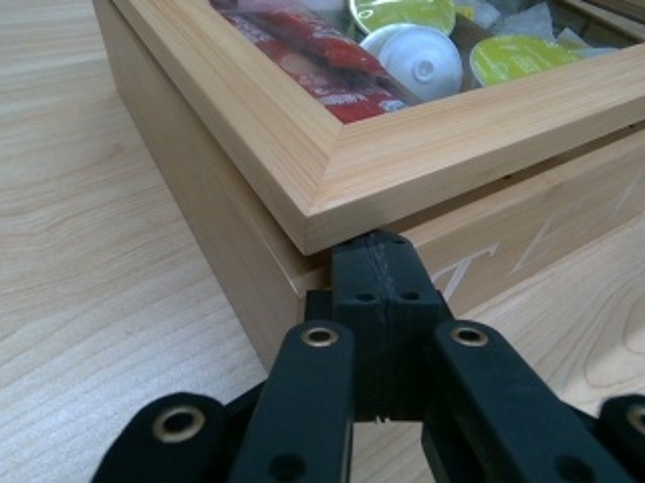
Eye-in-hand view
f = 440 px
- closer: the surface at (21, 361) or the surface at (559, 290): surface at (21, 361)
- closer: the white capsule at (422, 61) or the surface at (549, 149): surface at (549, 149)
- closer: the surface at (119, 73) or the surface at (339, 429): surface at (339, 429)
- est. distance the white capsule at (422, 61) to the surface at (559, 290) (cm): 12.3
